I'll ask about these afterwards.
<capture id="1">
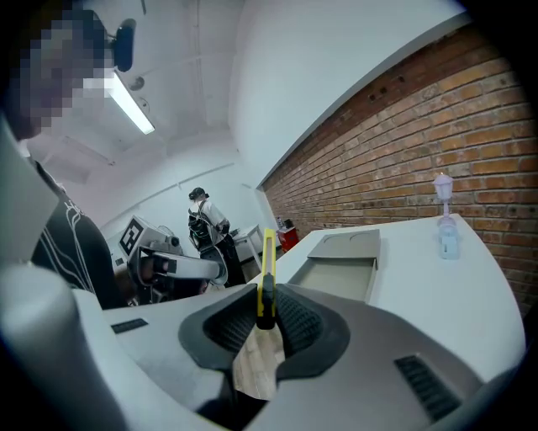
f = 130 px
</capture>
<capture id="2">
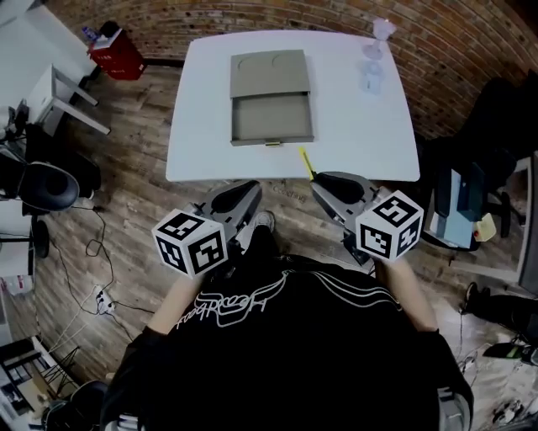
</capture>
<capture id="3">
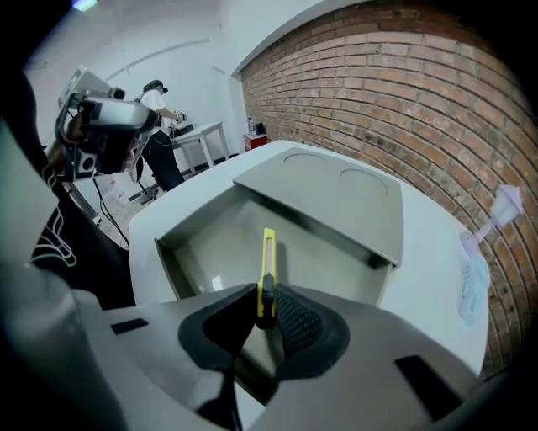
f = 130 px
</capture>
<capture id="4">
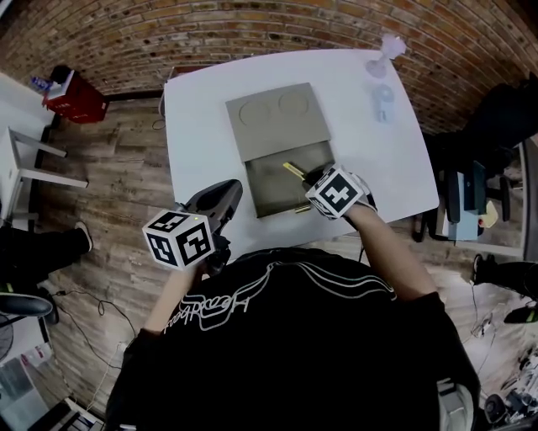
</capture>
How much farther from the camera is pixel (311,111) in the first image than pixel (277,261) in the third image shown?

51.7 centimetres

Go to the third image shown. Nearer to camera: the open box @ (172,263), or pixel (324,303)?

pixel (324,303)

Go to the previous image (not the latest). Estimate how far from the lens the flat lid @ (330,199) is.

roughly 14.0 centimetres

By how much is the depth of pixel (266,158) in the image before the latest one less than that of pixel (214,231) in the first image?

104.2 centimetres

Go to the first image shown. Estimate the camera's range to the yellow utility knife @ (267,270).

roughly 11.3 centimetres

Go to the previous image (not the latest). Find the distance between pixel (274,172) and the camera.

roughly 19.3 centimetres

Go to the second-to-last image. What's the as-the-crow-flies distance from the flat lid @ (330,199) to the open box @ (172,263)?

roughly 20.5 centimetres

